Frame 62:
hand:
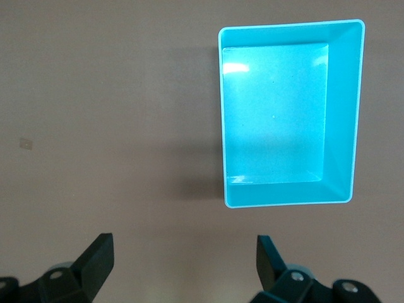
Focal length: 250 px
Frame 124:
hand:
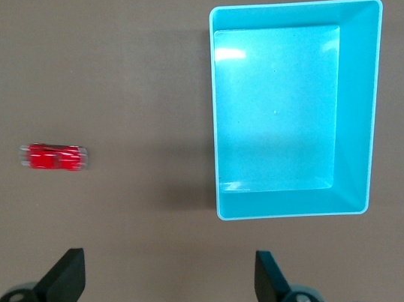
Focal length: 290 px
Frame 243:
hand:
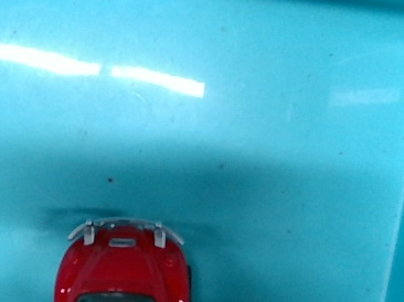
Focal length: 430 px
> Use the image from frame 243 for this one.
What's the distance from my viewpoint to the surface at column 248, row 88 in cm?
Measured from the camera, the surface at column 248, row 88 is 16.2 cm away.
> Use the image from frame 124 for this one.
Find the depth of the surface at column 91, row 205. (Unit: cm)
The depth of the surface at column 91, row 205 is 56.0 cm.
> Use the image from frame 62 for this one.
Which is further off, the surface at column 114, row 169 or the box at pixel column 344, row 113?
Of the surface at column 114, row 169 and the box at pixel column 344, row 113, the one farther from the camera is the surface at column 114, row 169.
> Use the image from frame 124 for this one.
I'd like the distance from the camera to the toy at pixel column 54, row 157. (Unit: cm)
The toy at pixel column 54, row 157 appears at a camera distance of 52.0 cm.
